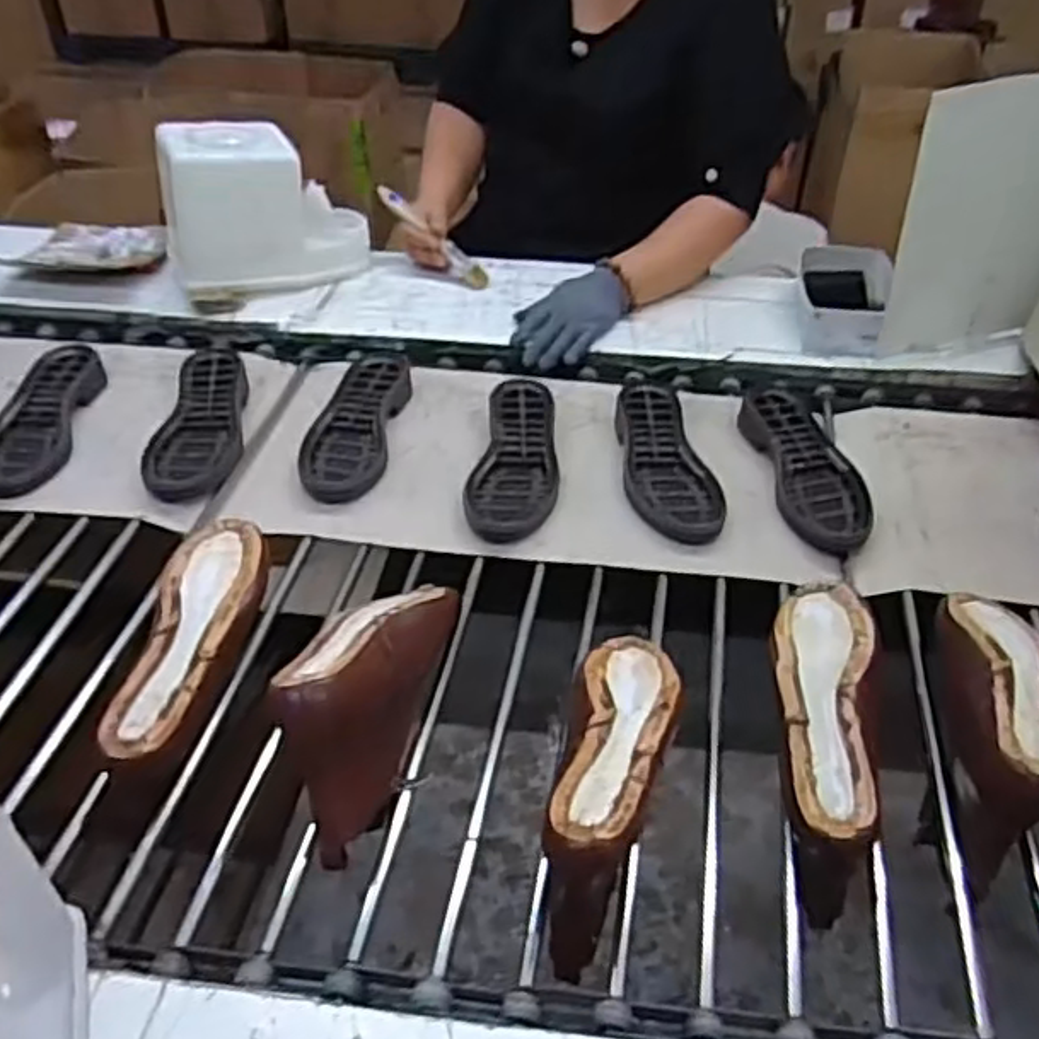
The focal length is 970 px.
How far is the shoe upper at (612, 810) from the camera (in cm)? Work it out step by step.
Opposite edges: (643, 638), (564, 983)
True size ≈ 26.8 cm
Size in the image = √((643 - 564)² + (983 - 638)²) = 354 px
Distance from the camera = focal length · true size / size in the image = 970 · 26.8 / 354 = 73.4 cm
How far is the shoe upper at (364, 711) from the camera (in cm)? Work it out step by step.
Opposite edges: (422, 586), (326, 868)
True size ≈ 23.0 cm
Size in the image = √((422 - 326)² + (868 - 586)²) = 298 px
Distance from the camera = focal length · true size / size in the image = 970 · 23.0 / 298 = 74.9 cm
